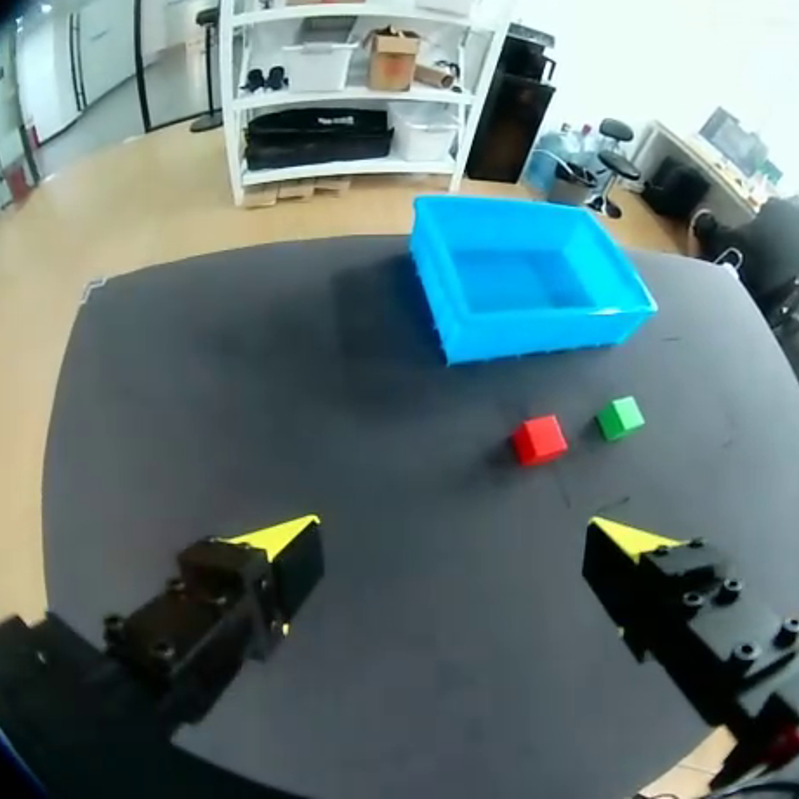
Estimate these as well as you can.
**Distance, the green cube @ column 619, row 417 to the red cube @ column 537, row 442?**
My estimate is 3.7 inches.

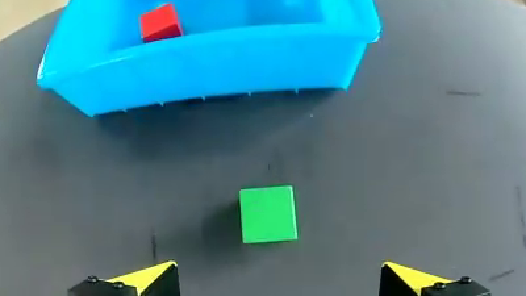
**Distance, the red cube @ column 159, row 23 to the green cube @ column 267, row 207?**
My estimate is 6.5 inches.

